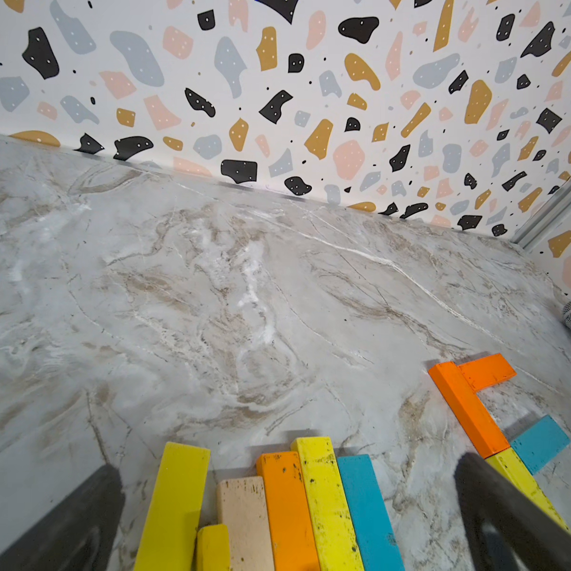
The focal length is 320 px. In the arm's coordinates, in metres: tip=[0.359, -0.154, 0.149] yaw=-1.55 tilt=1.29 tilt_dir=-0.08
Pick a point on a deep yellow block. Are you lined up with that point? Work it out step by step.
Deep yellow block: pixel (172, 518)
Spot straight below the gripper: (208, 552)
Error right in the image ≈ -0.020 m
Error up in the image ≈ 0.016 m
Image right, in the arm's axes = (cos(yaw), sin(yaw)) = (cos(-1.55), sin(-1.55)) = (0.021, -1.000)
Image up, in the arm's axes = (-sin(yaw), cos(yaw)) = (1.000, 0.021)
Move = error right * image right + error up * image up = -0.020 * (0.021, -1.000) + 0.016 * (1.000, 0.021) = (0.016, 0.020) m
Target = tip + move = (0.359, -0.154) + (0.016, 0.020) = (0.375, -0.134) m
Length of the move = sqrt(0.016^2 + 0.020^2) = 0.026 m
Lined up (within 0.02 m)? 0.026 >= 0.02, so no
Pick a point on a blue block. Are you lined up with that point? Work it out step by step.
Blue block: pixel (375, 536)
Spot straight below the gripper: (208, 552)
Error right in the image ≈ 0.113 m
Error up in the image ≈ 0.016 m
Image right, in the arm's axes = (cos(yaw), sin(yaw)) = (cos(-1.55), sin(-1.55)) = (0.021, -1.000)
Image up, in the arm's axes = (-sin(yaw), cos(yaw)) = (1.000, 0.021)
Move = error right * image right + error up * image up = 0.113 * (0.021, -1.000) + 0.016 * (1.000, 0.021) = (0.018, -0.113) m
Target = tip + move = (0.359, -0.154) + (0.018, -0.113) = (0.377, -0.267) m
Length of the move = sqrt(0.018^2 + (-0.113)^2) = 0.114 m
Lined up (within 0.02 m)? 0.114 >= 0.02, so no
